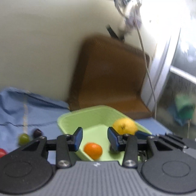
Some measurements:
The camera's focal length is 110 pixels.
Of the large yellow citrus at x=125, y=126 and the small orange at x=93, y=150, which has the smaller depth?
It's the small orange.

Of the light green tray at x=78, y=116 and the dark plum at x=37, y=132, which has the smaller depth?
It's the dark plum.

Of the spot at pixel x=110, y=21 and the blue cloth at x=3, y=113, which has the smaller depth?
It's the blue cloth at x=3, y=113.

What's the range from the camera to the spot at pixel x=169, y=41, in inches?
Approximately 17.7in.

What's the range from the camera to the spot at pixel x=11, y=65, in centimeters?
25.0cm from the camera.

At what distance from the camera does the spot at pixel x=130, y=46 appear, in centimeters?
I'd estimate 39.3cm.

